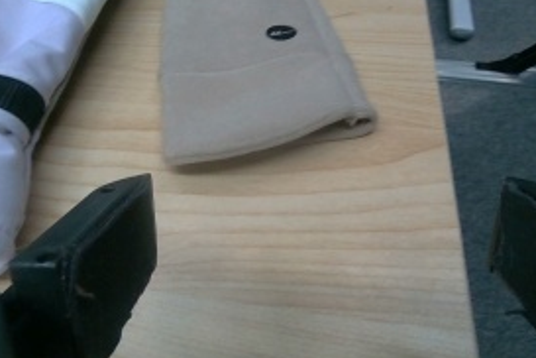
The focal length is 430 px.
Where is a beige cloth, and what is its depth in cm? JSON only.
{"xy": [262, 89], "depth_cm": 17.7}
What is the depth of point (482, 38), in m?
1.334
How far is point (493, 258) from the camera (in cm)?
9.4
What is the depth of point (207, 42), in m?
0.202
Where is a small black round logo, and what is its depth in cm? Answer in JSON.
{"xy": [279, 32], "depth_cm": 20.4}
